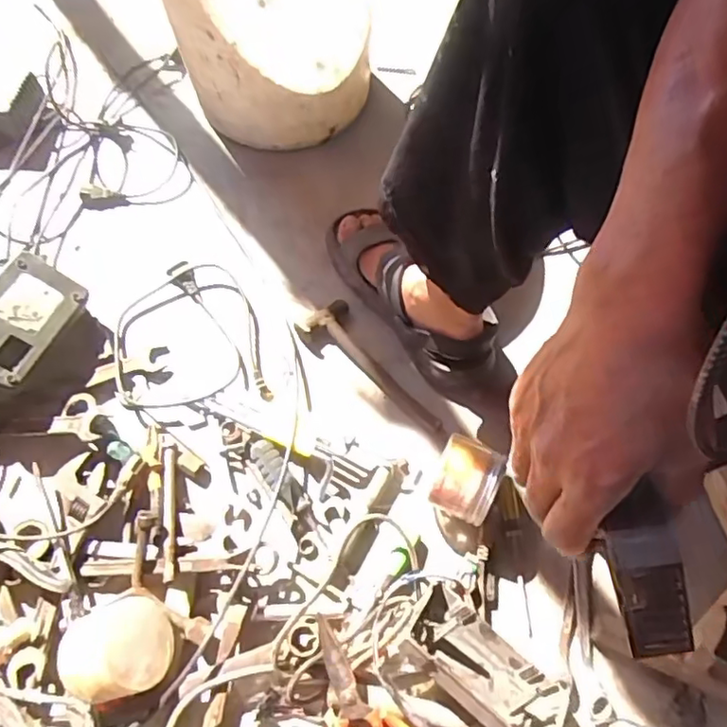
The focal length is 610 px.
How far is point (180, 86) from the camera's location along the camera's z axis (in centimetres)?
94.6

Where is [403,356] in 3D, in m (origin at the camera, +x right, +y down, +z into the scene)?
(0.050, -0.009, 0.764)

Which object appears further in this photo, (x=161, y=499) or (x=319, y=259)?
(x=319, y=259)

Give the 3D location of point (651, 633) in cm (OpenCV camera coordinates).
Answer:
(14.4, 13.5, 30.7)

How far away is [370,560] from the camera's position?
0.660 metres

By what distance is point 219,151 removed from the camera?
88.0cm

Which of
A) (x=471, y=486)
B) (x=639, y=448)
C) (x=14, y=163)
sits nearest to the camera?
(x=639, y=448)

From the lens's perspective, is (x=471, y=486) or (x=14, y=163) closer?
(x=471, y=486)

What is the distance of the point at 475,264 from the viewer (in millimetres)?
618

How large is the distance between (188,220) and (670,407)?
2.384 feet

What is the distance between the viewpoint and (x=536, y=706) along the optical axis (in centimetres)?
59.4

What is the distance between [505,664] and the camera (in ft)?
2.017

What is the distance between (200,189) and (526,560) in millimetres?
659

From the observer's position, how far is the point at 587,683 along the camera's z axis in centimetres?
62.3

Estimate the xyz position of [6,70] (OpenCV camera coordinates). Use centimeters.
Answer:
(-57.9, -47.5, 99.5)

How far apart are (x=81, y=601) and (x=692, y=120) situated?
2.177 feet

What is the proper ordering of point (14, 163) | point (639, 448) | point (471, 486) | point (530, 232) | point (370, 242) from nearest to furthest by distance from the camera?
point (639, 448) → point (530, 232) → point (471, 486) → point (370, 242) → point (14, 163)

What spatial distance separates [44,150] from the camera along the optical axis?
0.937 meters

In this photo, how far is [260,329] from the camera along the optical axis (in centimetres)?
78.9

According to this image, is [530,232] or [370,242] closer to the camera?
[530,232]

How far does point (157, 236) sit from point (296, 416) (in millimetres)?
336

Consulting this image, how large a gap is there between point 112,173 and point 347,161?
1.121ft

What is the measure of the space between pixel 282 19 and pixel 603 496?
67.0 cm
